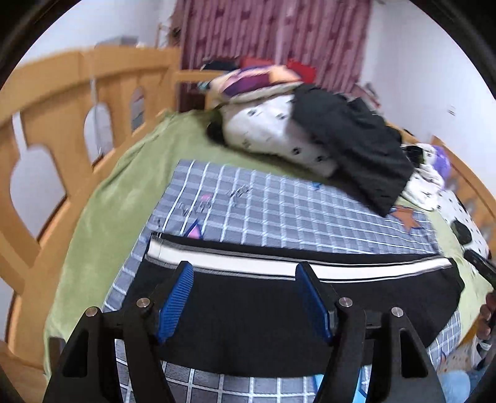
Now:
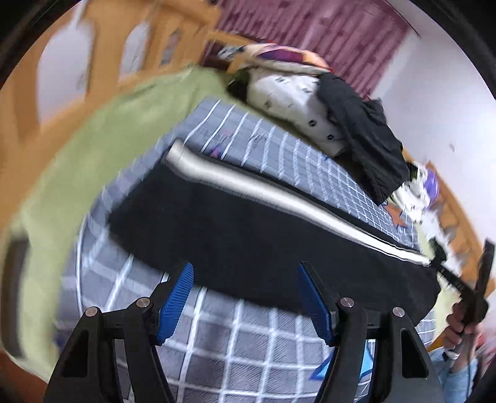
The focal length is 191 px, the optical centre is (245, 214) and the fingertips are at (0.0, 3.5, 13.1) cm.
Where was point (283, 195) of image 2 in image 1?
[264, 263]
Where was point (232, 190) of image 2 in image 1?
[214, 269]
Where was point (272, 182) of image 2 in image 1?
[251, 252]
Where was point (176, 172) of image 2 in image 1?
[160, 264]
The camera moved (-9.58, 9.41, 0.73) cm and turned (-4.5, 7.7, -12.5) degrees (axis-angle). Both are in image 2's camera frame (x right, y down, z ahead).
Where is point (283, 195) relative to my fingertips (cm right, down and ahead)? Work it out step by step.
Match in image 1: (264, 263)
Lens distortion: small
Without the rotation = (264, 263) rotated by (4.5, -7.7, 12.5) degrees = (229, 247)
Parallax in x = 229 − 283 = -54 px
Pixels from centre = 229 − 245 = -16 px
Depth = (focal length × move right − pixels from centre × move ahead) ÷ parallax = (191 × (-9.58) − (-16) × 0.73) ÷ (-54) = (-1829.78 − (-11.68)) ÷ (-54) = -1818.1 ÷ (-54) = 33.7 cm
Right of the camera ≈ 6.9 cm
Down from the camera ≈ -3.6 cm
Offset = (right, down, depth) − fingertips = (6.9, -3.6, 33.7) − (0.0, 3.5, 13.1) = (6.9, -7.1, 20.6) cm
Between the fingers? no
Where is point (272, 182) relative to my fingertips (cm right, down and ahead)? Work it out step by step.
Match in image 1: (251, 252)
Lens distortion: small
Without the rotation = (251, 252) rotated by (4.5, -7.7, 12.5) degrees = (219, 235)
Parallax in x = 219 − 272 = -53 px
Pixels from centre = 219 − 245 = -26 px
Depth = (focal length × move right − pixels from centre × move ahead) ÷ parallax = (191 × (-9.58) − (-26) × 0.73) ÷ (-53) = (-1829.78 − (-18.98)) ÷ (-53) = -1810.8 ÷ (-53) = 34.2 cm
Right of the camera ≈ 4.9 cm
Down from the camera ≈ -5.9 cm
Offset = (right, down, depth) − fingertips = (4.9, -5.9, 34.2) − (0.0, 3.5, 13.1) = (4.9, -9.4, 21.1) cm
Between the fingers? no
